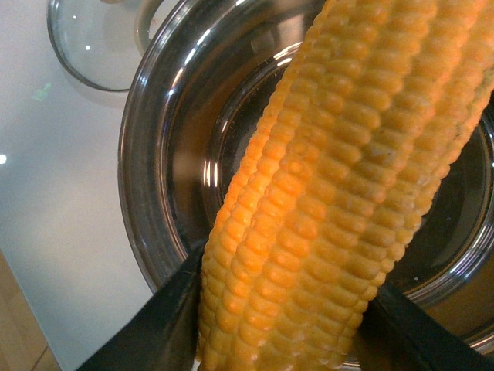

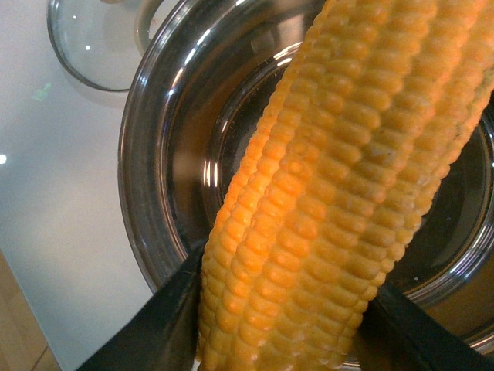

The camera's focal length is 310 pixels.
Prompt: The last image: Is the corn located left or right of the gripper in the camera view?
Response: right

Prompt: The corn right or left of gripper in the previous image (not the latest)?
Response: right

